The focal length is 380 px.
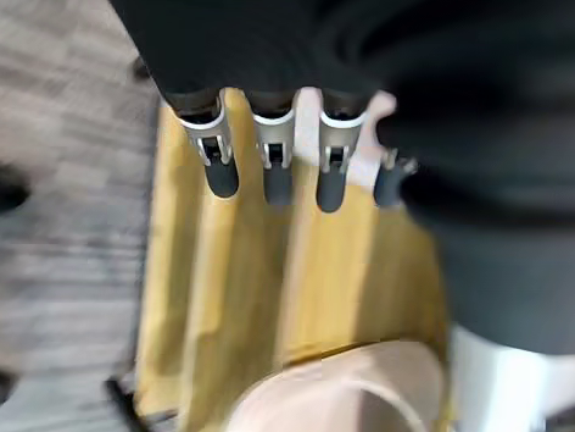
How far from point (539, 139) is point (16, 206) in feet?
2.180

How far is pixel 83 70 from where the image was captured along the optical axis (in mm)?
636

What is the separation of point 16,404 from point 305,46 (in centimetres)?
73.3

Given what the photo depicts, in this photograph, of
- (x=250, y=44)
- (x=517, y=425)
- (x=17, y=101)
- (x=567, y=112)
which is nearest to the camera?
(x=567, y=112)

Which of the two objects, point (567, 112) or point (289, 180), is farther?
point (289, 180)

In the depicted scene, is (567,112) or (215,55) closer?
(567,112)

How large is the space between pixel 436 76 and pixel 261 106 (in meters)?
0.075

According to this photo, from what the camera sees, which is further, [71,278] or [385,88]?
[71,278]

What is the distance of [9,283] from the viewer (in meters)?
0.588

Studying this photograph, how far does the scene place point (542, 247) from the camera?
8.1 cm

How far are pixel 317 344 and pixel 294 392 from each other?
60mm

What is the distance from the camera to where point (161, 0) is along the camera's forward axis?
3.05 inches

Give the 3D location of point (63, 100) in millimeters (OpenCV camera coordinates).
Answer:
(-324, -164, 623)

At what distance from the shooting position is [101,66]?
650 mm

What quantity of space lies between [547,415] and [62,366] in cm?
70.5

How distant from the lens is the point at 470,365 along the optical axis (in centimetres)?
12.5

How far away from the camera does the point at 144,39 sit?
0.087 metres

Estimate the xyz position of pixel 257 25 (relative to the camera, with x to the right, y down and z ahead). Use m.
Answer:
(-0.005, -0.037, 0.081)

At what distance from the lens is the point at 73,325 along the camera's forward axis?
635mm

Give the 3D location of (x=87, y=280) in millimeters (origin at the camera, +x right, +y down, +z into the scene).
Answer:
(-322, 107, 645)

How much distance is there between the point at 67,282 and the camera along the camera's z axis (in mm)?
630

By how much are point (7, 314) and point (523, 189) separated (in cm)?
70.1

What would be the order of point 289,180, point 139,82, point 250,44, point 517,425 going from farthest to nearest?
point 139,82 > point 289,180 > point 517,425 > point 250,44
